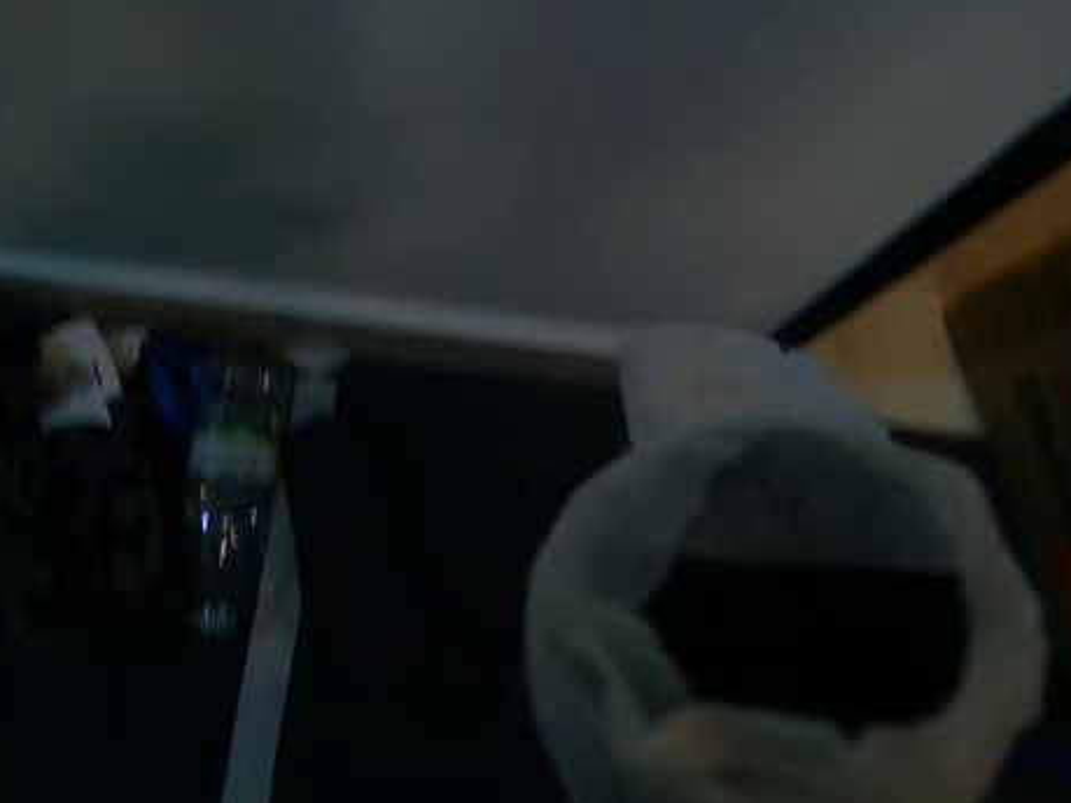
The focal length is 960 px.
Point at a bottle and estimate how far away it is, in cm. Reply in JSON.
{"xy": [236, 440], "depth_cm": 57.3}
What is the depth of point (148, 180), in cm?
43.0
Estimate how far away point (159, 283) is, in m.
0.54
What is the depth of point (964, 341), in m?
0.80
